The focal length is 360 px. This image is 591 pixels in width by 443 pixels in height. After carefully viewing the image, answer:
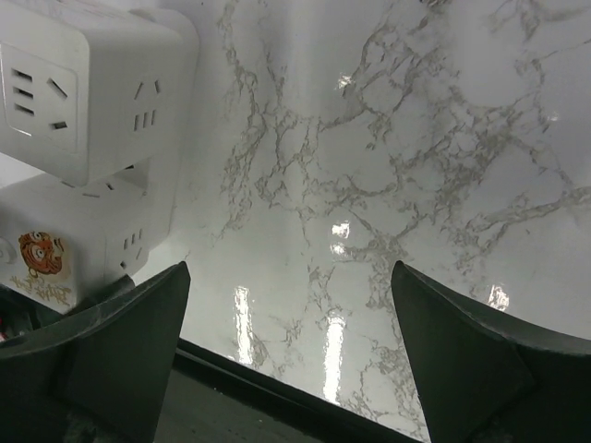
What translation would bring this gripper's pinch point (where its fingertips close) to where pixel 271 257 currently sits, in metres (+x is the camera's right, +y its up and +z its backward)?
(-0.011, 0.000, -0.069)

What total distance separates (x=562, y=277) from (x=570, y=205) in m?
0.03

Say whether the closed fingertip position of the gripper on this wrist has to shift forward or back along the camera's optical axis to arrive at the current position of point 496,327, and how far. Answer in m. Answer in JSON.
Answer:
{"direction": "back", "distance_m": 0.067}

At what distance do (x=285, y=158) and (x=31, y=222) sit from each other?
0.12 meters

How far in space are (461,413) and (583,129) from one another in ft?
0.36

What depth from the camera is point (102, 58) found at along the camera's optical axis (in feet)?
0.40

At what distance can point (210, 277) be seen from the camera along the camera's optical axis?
25.1 centimetres

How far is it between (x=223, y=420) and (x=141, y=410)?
0.22 m

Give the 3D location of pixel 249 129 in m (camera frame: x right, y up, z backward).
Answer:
(-0.024, 0.050, -0.196)

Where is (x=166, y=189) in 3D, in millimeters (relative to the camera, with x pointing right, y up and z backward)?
(-79, 20, -225)

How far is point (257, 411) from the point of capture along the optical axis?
0.899ft

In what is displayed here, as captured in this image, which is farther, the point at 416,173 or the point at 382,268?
the point at 382,268

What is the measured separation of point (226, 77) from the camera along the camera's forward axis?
192 millimetres

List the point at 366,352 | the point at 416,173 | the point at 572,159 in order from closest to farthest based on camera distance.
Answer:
the point at 572,159
the point at 416,173
the point at 366,352

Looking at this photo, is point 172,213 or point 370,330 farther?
point 172,213

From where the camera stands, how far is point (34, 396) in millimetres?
62

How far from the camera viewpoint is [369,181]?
173mm

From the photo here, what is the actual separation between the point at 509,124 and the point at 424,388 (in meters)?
0.10

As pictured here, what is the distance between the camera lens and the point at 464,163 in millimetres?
151

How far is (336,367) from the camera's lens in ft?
0.73

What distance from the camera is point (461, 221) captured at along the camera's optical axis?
0.521ft

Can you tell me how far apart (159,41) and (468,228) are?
155 mm

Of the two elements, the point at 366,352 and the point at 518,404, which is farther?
the point at 366,352

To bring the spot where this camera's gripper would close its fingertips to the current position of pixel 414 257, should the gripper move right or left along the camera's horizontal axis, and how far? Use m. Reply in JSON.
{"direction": "right", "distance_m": 0.060}

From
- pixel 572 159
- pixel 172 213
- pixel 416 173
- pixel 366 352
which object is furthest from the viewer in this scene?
pixel 172 213

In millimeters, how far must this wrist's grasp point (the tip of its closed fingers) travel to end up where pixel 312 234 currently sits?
53

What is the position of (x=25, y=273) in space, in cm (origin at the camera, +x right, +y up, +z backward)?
(-13.3, -2.5, -17.6)
